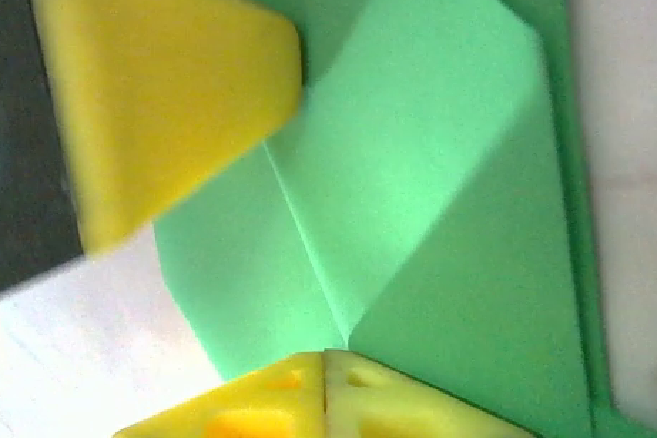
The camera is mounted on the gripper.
### Operator question: how far should I jog the arm left/right and up/down to center on the green sheet at (x=408, y=227)? (in m)
right 0.011 / up 0.032

